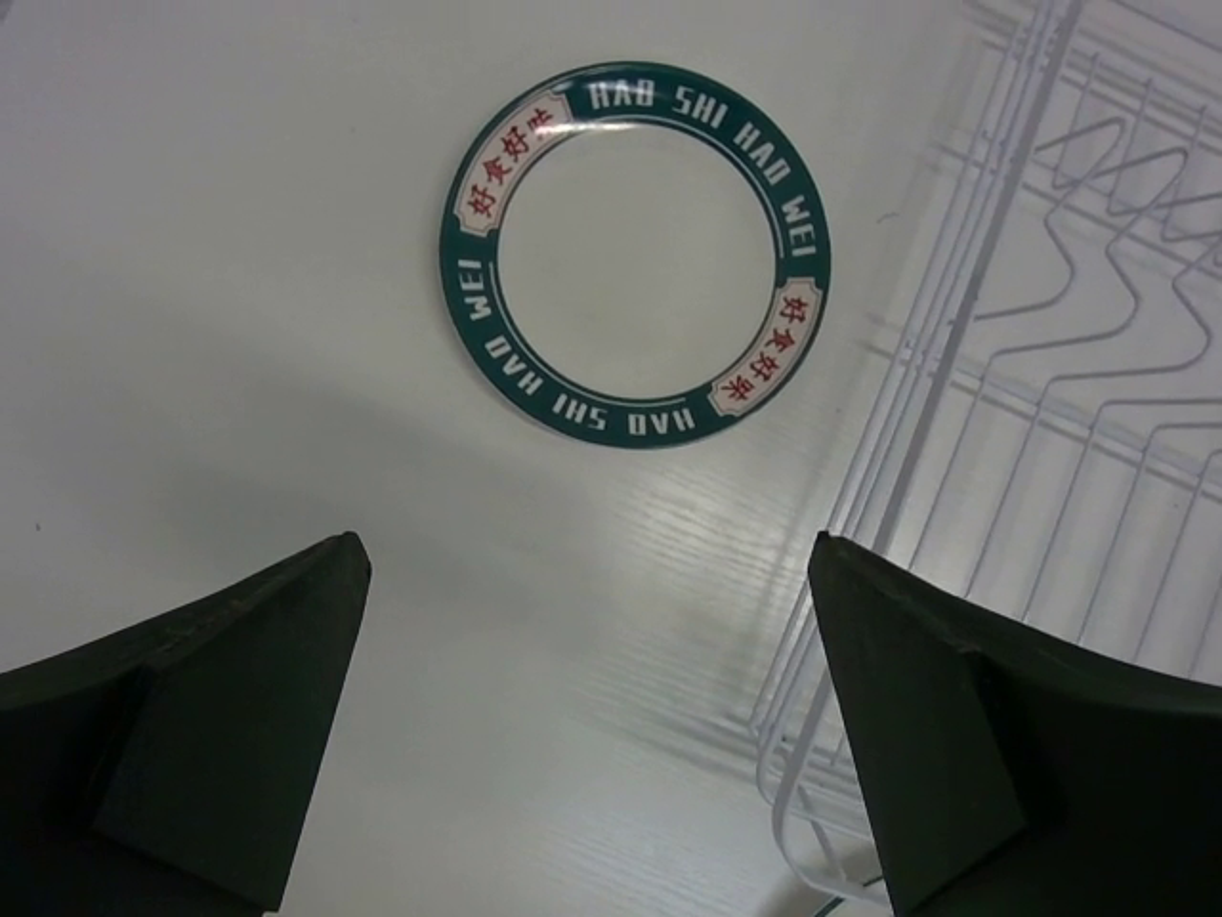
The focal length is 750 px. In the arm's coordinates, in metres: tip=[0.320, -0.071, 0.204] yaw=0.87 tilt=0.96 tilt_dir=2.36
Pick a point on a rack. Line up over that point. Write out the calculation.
Rack: pixel (1037, 463)
Spot straight below the gripper: (550, 538)
Gap right in the picture: about 0.245 m
Gap up in the picture: about 0.035 m
Picture right, in the arm's axes = (cos(yaw), sin(yaw)) = (cos(0.87), sin(0.87)) = (0.645, 0.764)
Picture up, in the arm's axes = (-sin(yaw), cos(yaw)) = (-0.764, 0.645)
Move = gap right * picture right + gap up * picture up = 0.245 * (0.645, 0.764) + 0.035 * (-0.764, 0.645) = (0.131, 0.210) m
Goal = tip + move = (0.320, -0.071) + (0.131, 0.210) = (0.451, 0.139) m
Distance to move = sqrt(0.131^2 + 0.210^2) = 0.248 m
Already lined up (within 0.02 m)? 0.248 >= 0.02, so no
